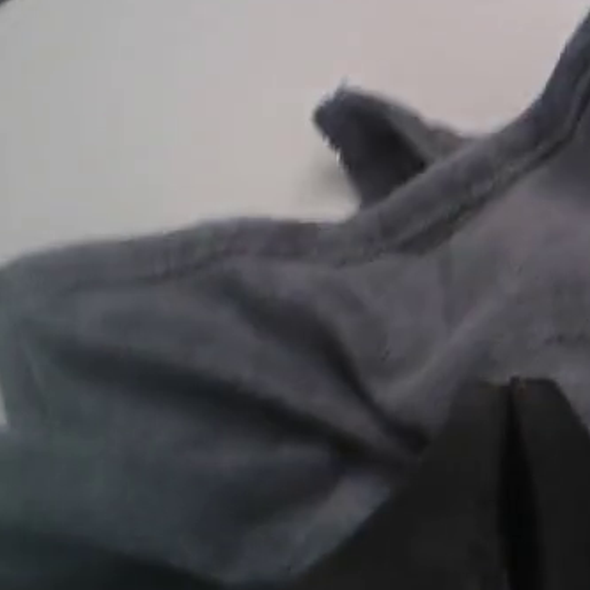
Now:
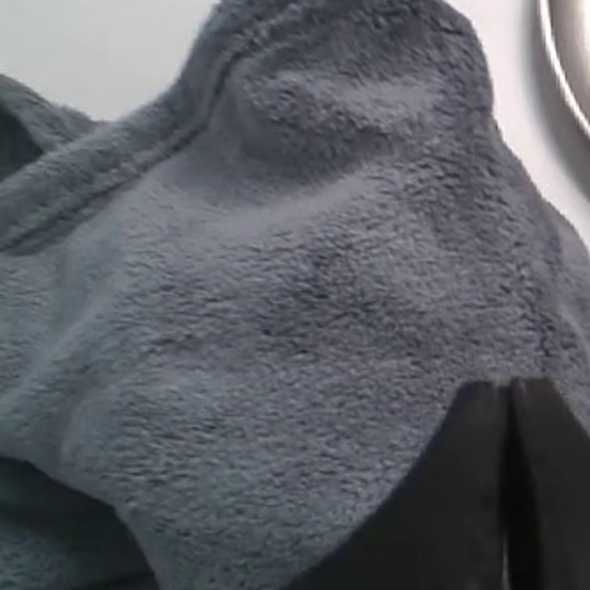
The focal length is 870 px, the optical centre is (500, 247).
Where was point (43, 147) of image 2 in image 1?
[425, 161]
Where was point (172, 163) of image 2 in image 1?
[542, 172]
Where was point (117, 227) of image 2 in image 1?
[496, 232]
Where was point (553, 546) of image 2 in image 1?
on the gripper
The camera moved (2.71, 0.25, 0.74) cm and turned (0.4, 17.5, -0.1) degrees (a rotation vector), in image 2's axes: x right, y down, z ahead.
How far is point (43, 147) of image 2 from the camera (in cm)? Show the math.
Match in image 1: (425, 161)
Lens distortion: small
With the camera's turn undone = (425, 161) rotated by (-0.4, -17.5, 0.1) degrees = (141, 160)
Parallax in x = 141 − 43 = 98 px
Pixels from centre = 141 − 500 = -359 px
Depth = (focal length × move right − pixels from centre × move ahead) / parallax = (870 × 2.71 − (-359) × 0.74) / 98 = (2357.7 − (-265.66)) / 98 = 2623.36 / 98 = 26.8 cm
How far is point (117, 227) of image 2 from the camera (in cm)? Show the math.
Match in image 1: (496, 232)
Lens distortion: small
With the camera's turn undone = (496, 232) rotated by (-0.4, -17.5, 0.1) degrees = (221, 237)
Parallax in x = 221 − 117 = 104 px
Pixels from centre = 221 − 500 = -279 px
Depth = (focal length × move right − pixels from centre × move ahead) / parallax = (870 × 2.71 − (-279) × 0.74) / 104 = (2357.7 − (-206.46)) / 104 = 2564.16 / 104 = 24.7 cm
